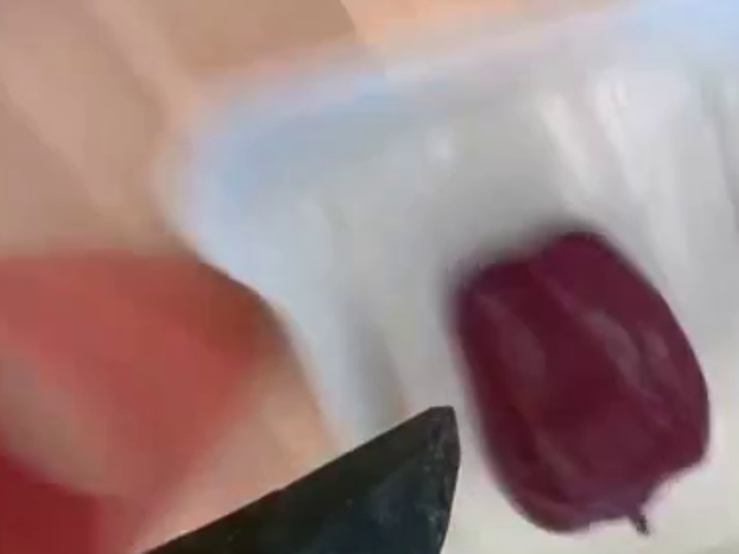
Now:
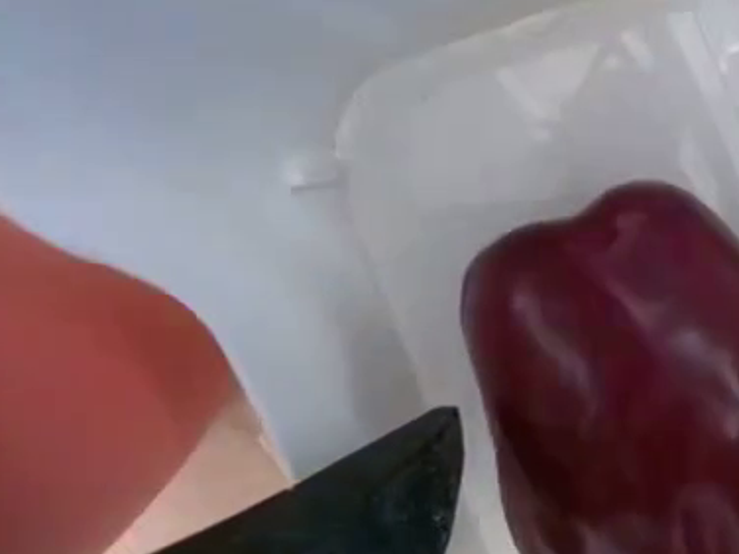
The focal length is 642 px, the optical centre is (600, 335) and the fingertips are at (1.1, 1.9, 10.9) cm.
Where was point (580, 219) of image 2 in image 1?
[537, 252]
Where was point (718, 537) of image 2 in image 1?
[625, 443]
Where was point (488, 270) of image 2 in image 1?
[479, 283]
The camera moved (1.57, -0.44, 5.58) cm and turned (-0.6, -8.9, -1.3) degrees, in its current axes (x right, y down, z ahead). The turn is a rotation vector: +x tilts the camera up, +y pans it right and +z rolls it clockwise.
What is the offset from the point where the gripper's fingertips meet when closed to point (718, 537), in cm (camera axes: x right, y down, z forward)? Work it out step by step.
In image 1: (625, 443)
Lens distortion: small
Corrected for the turn = (625, 443) rotated by (0.6, 8.9, 1.3) degrees = (724, 440)
Disparity in y = 440 − 537 = -97 px
Pixels from centre = 440 − 335 = 105 px
Depth = (focal length × move down − pixels from centre × move ahead) / disparity = (642 × (-0.44) − 105 × 5.58) / (-97) = (-282.48 − 585.9) / (-97) = -868.38 / (-97) = 9.0 cm
Right of the camera = (x − centre x) × depth / focal length = (718 − 600) × 9.0 / 642 = 1.7 cm
Down from the camera = (y − centre y) × depth / focal length = (537 − 335) × 9.0 / 642 = 2.8 cm
Offset = (right, down, depth) − fingertips = (1.7, 2.8, 9.0) − (1.1, 1.9, 10.9) = (0.6, 0.9, -1.9) cm
If I closed now, would that point be between the fingertips? yes
